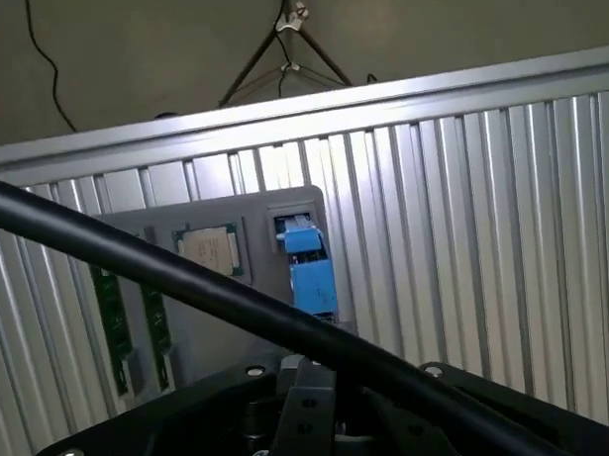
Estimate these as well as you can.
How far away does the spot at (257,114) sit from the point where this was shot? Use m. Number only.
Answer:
0.335
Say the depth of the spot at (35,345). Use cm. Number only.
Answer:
35.3
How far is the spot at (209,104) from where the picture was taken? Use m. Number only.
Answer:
1.109
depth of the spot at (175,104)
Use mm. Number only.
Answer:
1106
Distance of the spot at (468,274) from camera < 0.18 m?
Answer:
no
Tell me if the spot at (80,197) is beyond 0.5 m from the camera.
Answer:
no
